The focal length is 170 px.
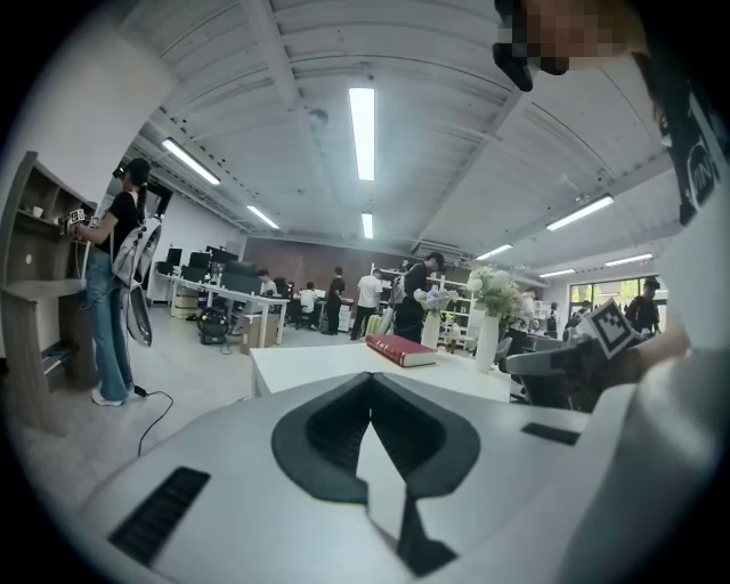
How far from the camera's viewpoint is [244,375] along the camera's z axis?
149.9cm

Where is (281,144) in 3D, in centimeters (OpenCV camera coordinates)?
(-122.1, -207.3, 183.9)

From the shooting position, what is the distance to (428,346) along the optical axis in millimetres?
742

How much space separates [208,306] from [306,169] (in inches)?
107.81

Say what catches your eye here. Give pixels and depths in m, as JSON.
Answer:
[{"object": "table", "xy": [309, 363], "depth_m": 0.477}]

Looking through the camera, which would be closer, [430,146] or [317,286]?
[430,146]

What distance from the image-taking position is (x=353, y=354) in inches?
24.73

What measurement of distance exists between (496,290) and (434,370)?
360 mm

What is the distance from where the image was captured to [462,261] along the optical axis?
179.55 inches

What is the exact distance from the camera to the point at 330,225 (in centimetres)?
459.0

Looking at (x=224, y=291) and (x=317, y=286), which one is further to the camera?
(x=317, y=286)

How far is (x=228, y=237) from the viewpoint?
166.68 inches

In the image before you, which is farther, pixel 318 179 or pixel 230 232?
pixel 230 232

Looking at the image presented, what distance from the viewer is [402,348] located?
0.618m

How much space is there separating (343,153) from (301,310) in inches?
134.31

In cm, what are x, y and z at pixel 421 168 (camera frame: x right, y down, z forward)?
(75.9, -174.4, 208.5)

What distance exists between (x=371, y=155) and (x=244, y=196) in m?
3.210

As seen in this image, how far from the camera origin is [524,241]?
10.244 feet
